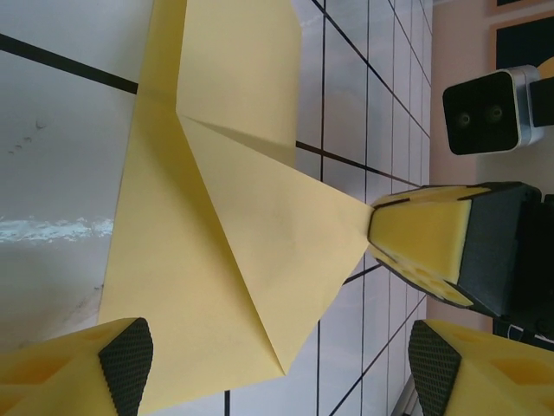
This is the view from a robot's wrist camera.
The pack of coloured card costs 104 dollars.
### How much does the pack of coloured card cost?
104 dollars

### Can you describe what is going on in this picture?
A robot gripper with yellow and black fingers is holding up part of a folded yellow sheet over a white surface with a grid of dark lines, while another gripper's fingertips show at the bottom edge.

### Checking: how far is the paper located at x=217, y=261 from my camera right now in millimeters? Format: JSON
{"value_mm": 152}

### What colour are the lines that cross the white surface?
The lines are black.

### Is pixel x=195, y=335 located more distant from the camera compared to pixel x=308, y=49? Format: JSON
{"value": false}

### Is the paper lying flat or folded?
The paper is folded, with one part lifted up by a gripper.

